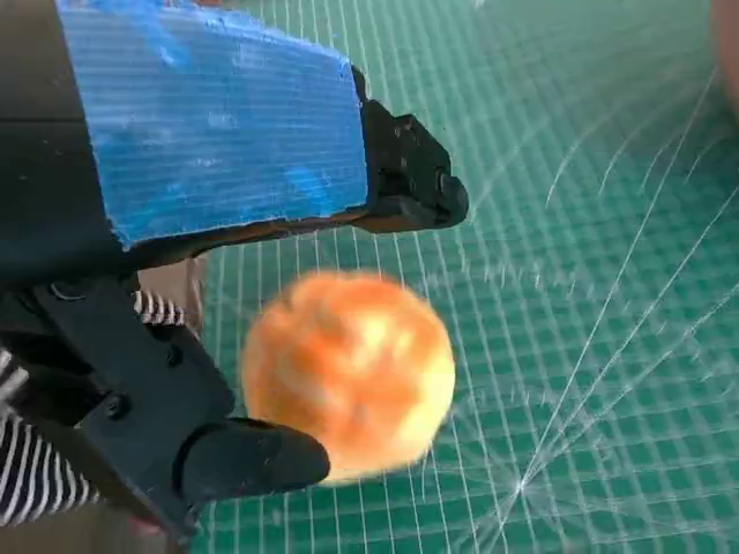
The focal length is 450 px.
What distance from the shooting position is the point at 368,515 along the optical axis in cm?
16.1

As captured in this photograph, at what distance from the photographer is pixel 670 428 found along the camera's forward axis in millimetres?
158

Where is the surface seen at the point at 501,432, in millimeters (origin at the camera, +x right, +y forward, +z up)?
(49, 167, -56)

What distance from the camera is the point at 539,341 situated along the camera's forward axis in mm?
181

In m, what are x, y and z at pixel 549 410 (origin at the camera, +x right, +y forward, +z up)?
(0.067, 0.168, -0.049)

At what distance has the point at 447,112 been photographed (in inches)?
9.72

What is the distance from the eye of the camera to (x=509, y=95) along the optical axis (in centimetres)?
24.6

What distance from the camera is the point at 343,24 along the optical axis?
0.996ft

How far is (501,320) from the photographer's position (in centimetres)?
18.7

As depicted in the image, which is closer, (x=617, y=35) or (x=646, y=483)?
(x=646, y=483)

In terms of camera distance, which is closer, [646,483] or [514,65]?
[646,483]

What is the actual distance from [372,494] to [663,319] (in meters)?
0.13

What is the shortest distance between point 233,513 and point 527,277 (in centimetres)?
15.0

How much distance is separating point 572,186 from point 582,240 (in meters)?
0.03

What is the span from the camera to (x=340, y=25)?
30.3 centimetres

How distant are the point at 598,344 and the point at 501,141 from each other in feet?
0.37

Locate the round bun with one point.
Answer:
(350,369)
